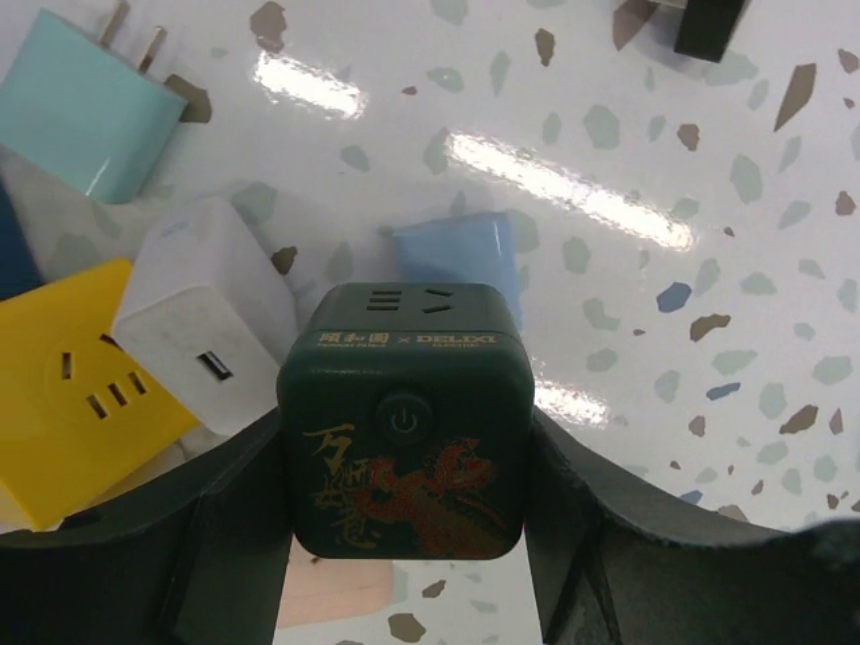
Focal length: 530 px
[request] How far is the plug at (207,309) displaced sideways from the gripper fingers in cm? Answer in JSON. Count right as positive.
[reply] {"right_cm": -5.3}
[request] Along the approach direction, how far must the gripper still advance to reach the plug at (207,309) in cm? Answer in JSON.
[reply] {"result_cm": 1.5}
